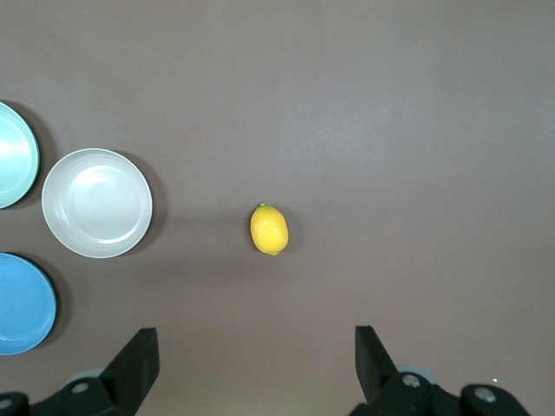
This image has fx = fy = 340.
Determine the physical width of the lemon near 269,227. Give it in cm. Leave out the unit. 6
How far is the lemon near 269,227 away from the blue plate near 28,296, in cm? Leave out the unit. 49
